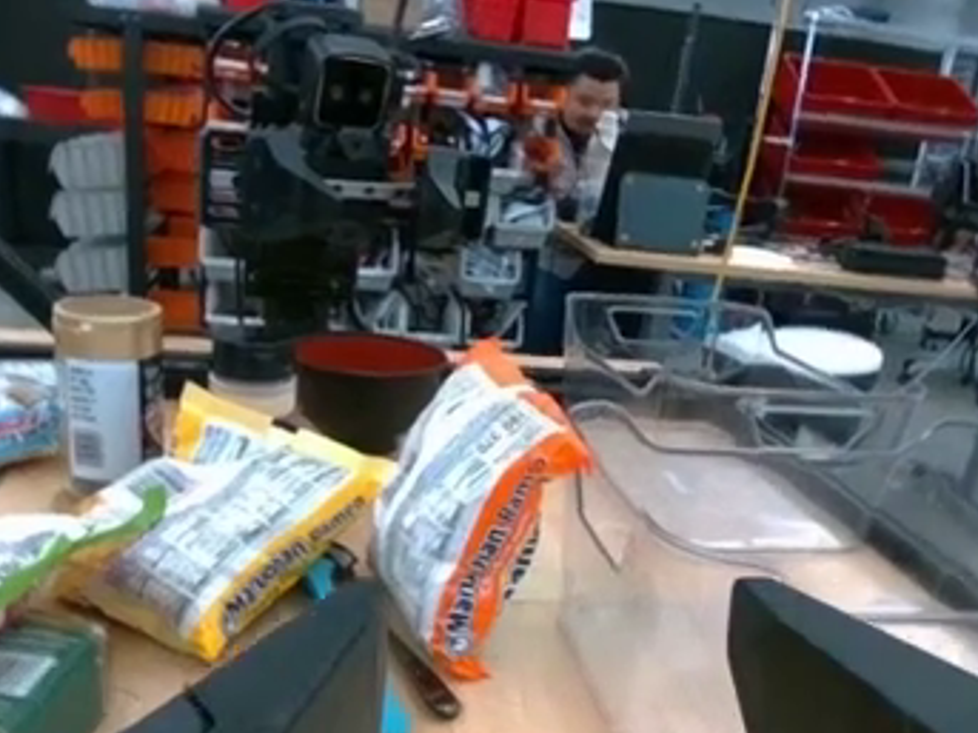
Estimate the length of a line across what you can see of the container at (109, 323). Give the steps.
True size: about 5.3 cm
Opposite edges: (62, 396), (162, 385)
Size in the image = sqrt((162 - 62)^2 + (396 - 385)^2) = 101 px
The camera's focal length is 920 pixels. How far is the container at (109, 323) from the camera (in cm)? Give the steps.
Distance = focal length * true size / size in the image = 920 * 5.3 / 101 = 48.3 cm
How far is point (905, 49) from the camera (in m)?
4.78
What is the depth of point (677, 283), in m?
2.57
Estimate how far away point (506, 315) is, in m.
2.40
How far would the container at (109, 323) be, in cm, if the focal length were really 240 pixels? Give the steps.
Distance = focal length * true size / size in the image = 240 * 5.3 / 101 = 12.6 cm
